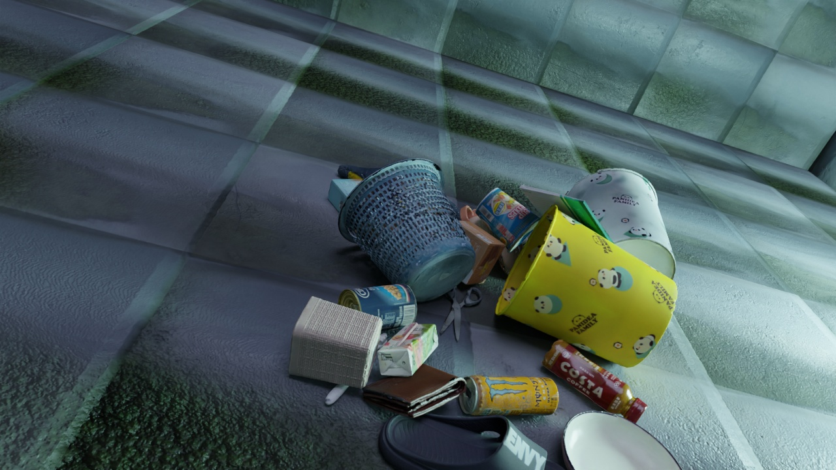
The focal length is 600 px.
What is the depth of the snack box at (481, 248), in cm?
119.1
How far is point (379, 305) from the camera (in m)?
0.940
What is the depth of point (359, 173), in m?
1.315
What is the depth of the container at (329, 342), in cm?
85.8
